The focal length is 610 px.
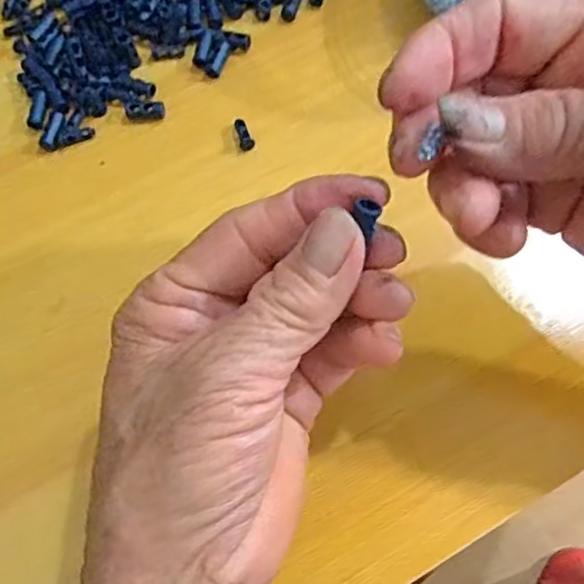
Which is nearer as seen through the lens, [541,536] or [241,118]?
[241,118]

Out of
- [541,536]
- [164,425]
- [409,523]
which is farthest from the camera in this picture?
[541,536]

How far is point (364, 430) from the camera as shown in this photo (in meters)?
0.242

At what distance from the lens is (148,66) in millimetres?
311

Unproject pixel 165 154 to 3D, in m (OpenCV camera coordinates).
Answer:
(-0.061, -0.066, 0.296)

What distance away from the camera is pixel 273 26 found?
32.0cm

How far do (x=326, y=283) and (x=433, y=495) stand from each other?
119 mm

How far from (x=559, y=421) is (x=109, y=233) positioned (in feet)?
0.694

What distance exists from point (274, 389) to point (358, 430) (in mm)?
93

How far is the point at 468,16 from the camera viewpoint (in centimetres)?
16.2

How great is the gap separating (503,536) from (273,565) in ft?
1.937

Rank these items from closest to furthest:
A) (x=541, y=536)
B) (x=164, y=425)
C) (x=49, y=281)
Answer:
1. (x=164, y=425)
2. (x=49, y=281)
3. (x=541, y=536)

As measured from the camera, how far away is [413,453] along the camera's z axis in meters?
0.241

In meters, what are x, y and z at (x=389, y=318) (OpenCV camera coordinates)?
(0.026, 0.007, 0.165)

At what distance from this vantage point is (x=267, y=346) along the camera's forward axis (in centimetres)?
15.7

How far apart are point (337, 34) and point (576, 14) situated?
17.2 centimetres

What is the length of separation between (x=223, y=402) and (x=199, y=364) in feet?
0.038

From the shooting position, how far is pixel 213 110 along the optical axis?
11.85 inches

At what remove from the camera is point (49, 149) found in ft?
0.976

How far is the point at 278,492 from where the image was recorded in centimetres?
17.8

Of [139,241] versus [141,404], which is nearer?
[141,404]

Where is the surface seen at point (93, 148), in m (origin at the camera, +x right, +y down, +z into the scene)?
(-0.096, -0.069, 0.298)

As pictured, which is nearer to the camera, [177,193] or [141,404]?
[141,404]
